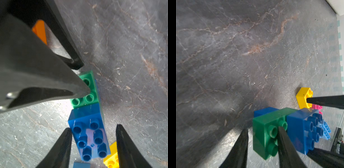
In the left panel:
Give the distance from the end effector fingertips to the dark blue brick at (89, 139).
5 mm
